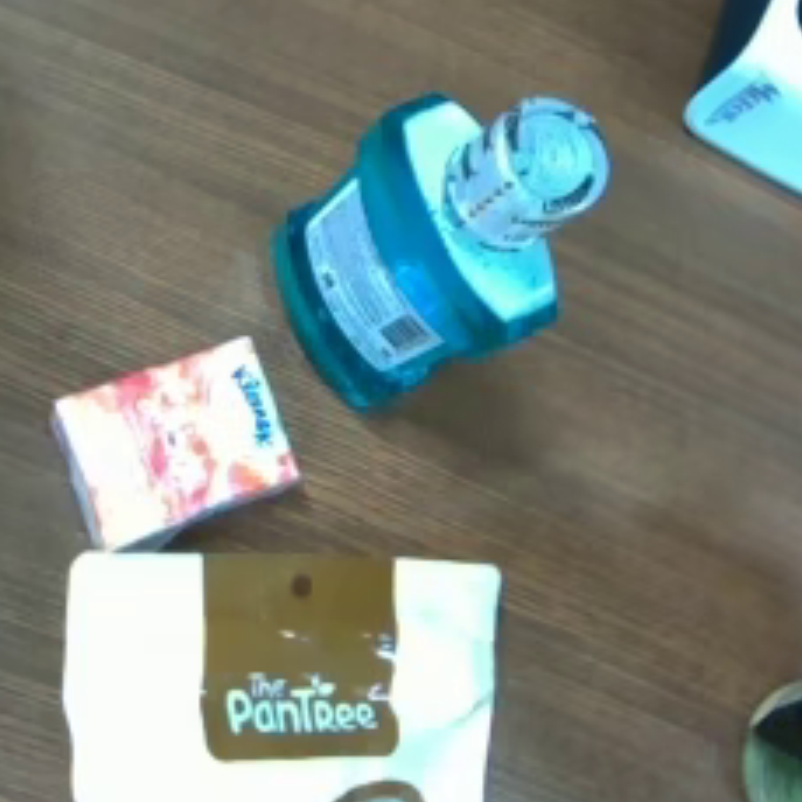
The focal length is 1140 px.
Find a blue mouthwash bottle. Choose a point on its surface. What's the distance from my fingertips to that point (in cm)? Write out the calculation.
Where the fingertips would meet: at (246, 642), depth ≈ 9.5 cm
Blue mouthwash bottle: at (408, 253), depth ≈ 32.2 cm
Ahead = object depth − fingertip depth = 32.2 − 9.5 = 22.7 cm
Right of the fingertips ≈ 4.3 cm
Down from the fingertips ≈ -3.0 cm
Distance = √(ahead² + right² + down²) = √(22.7² + 4.3² + (-3.0)²) = 23.3 cm
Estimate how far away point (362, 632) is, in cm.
38.2
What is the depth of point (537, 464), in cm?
44.4
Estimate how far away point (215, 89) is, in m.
0.46
